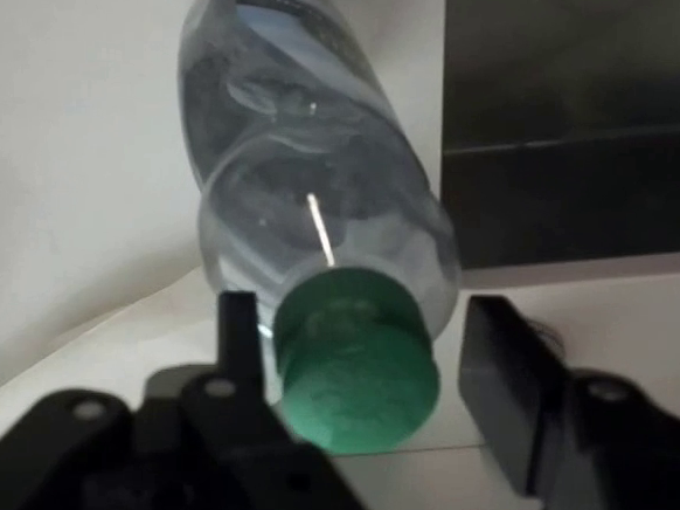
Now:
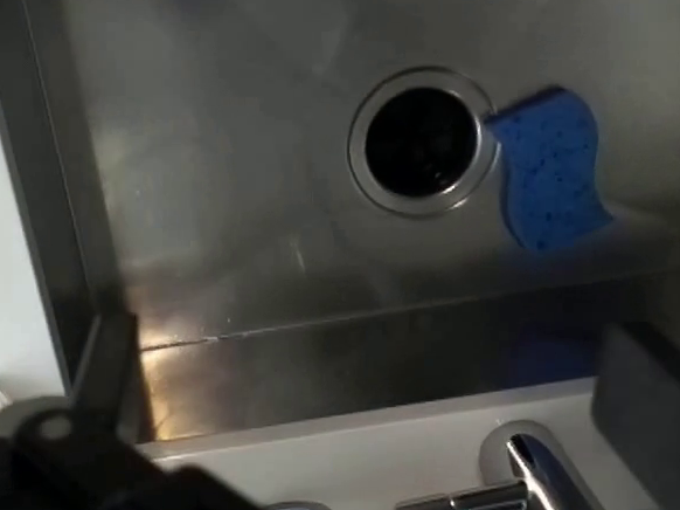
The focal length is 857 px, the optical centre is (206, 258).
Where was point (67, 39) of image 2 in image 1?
out of view
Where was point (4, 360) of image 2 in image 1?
hidden
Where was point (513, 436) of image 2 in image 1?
out of view
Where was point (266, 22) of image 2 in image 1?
out of view
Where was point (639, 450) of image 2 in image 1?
on the gripper
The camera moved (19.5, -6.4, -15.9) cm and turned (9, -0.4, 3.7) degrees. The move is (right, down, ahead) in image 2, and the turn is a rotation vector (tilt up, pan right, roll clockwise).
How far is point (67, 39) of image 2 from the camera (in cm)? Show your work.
In image 1: out of view, so can't triangulate
Depth ~ 63.4 cm
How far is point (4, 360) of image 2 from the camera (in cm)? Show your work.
In image 1: hidden, so can't triangulate
Depth ~ 52.9 cm
